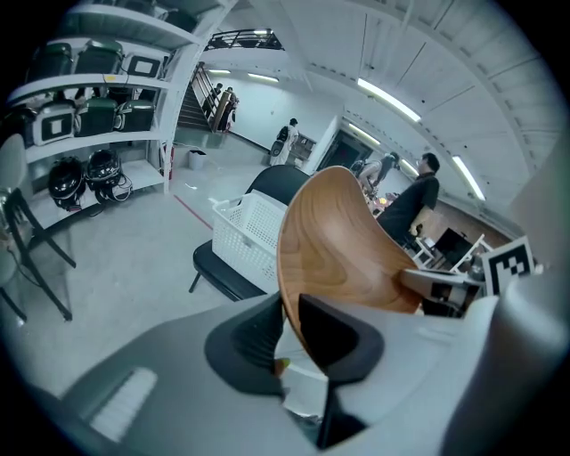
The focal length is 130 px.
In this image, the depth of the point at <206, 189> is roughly 149.2 centimetres.
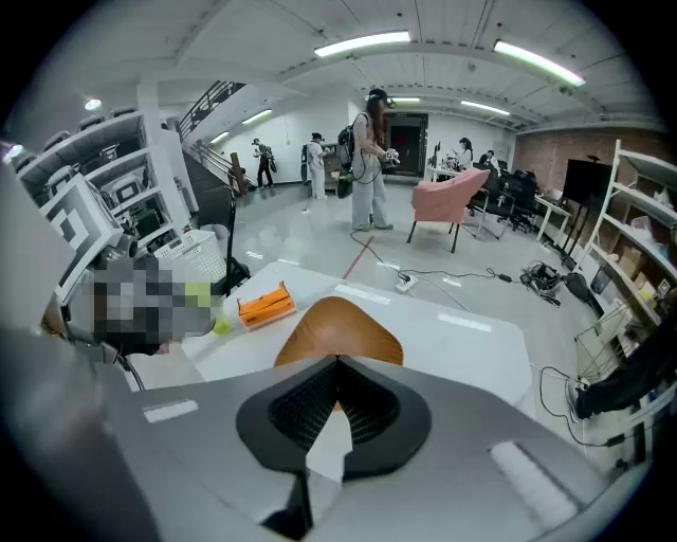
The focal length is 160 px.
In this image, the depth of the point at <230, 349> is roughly 36.9 centimetres.
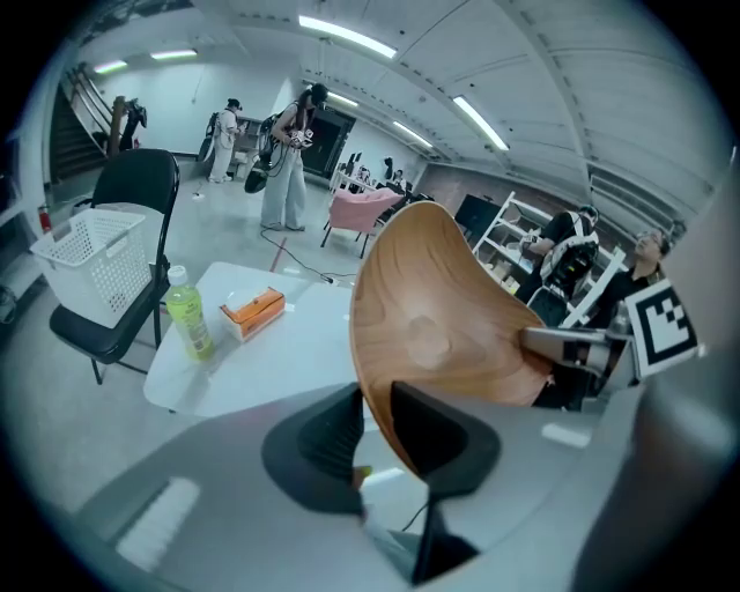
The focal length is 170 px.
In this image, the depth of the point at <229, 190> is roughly 207.1 centimetres.
